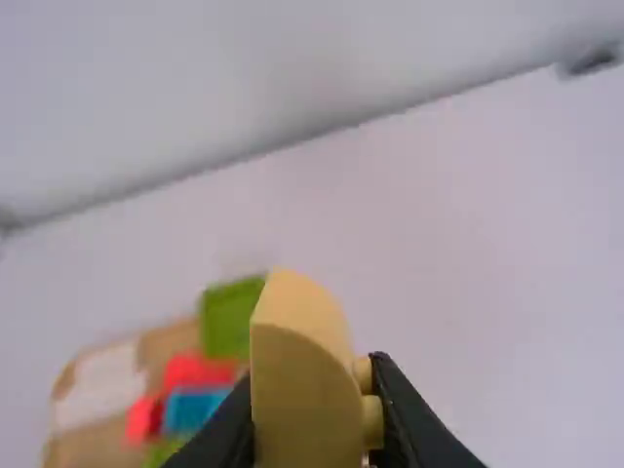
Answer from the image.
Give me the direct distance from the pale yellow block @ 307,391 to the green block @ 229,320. The straight-line distance between the pale yellow block @ 307,391 and the green block @ 229,320 is 10.9 in.
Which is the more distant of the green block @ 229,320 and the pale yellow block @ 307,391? Of the green block @ 229,320 and the pale yellow block @ 307,391, the more distant from the viewpoint is the green block.
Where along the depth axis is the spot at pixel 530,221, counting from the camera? From where the picture was taken, the spot at pixel 530,221 is about 13.9 in away.
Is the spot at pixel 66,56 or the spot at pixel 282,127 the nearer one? Comparing how far the spot at pixel 66,56 and the spot at pixel 282,127 are from the camera, the nearer is the spot at pixel 66,56.
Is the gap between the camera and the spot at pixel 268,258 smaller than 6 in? nope
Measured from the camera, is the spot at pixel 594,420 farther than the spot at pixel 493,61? nope
